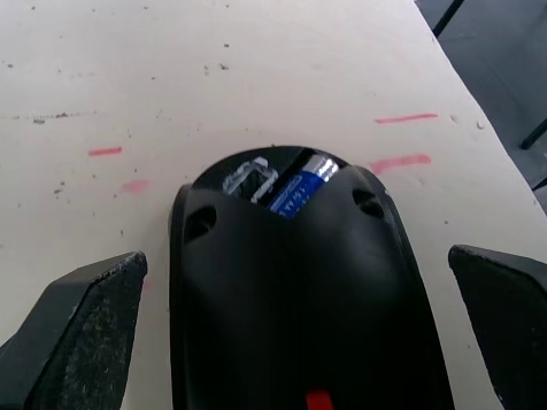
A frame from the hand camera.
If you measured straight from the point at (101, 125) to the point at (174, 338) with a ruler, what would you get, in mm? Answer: 93 millimeters.
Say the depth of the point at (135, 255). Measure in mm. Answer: 101 millimeters.
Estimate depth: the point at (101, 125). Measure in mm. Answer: 158 millimeters.
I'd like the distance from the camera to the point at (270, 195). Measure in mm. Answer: 117 millimeters.
